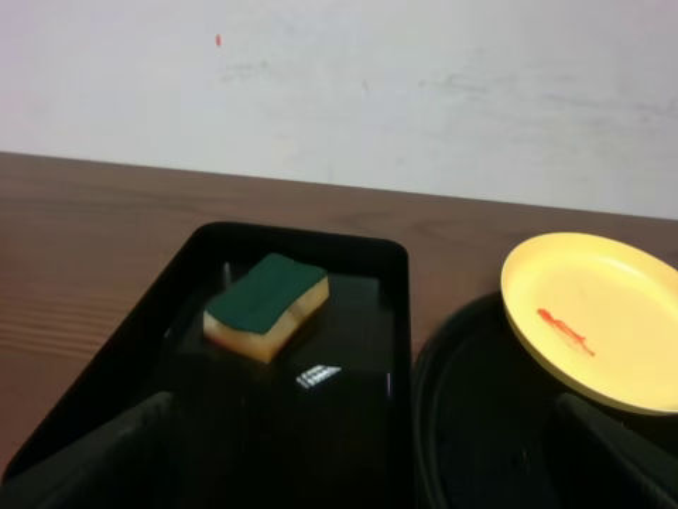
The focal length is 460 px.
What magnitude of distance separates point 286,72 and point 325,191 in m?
0.15

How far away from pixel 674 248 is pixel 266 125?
1.732 ft

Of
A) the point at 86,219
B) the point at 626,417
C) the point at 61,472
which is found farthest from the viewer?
the point at 86,219

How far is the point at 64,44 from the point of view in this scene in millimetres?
564

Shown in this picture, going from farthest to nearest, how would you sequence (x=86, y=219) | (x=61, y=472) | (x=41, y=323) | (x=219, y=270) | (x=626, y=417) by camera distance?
(x=86, y=219) → (x=219, y=270) → (x=41, y=323) → (x=626, y=417) → (x=61, y=472)

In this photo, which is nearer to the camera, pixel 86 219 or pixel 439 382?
pixel 439 382

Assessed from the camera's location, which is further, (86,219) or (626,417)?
(86,219)

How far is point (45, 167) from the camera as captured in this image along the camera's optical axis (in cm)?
61.0

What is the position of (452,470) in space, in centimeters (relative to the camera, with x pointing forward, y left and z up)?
(26.2, -6.6, -12.5)

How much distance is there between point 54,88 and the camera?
0.59 metres

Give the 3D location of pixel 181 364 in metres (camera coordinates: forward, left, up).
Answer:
(0.326, 0.109, -0.076)

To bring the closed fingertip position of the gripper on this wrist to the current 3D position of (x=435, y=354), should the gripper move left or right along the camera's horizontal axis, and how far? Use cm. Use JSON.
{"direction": "right", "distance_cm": 6.6}

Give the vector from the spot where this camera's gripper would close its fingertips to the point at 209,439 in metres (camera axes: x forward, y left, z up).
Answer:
(0.180, 0.081, -0.075)

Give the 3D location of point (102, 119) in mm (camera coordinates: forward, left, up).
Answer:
(609, 305, 175)

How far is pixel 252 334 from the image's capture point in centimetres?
33.0

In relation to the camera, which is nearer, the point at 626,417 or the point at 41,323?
the point at 626,417

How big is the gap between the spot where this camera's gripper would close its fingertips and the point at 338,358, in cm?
24.7

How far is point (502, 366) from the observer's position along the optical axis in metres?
0.34

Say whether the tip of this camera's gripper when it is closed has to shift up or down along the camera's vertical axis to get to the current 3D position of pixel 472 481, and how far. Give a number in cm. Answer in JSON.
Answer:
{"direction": "down", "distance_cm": 9.6}

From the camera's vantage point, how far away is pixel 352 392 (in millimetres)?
311

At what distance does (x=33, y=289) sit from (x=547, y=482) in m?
0.41

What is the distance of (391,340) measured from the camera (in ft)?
1.17

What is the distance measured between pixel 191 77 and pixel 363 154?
0.759ft

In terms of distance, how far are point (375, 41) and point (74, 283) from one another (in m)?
0.40

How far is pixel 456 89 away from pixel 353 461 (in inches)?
17.55

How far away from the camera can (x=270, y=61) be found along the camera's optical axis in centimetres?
55.1

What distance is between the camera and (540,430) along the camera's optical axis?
0.29 metres
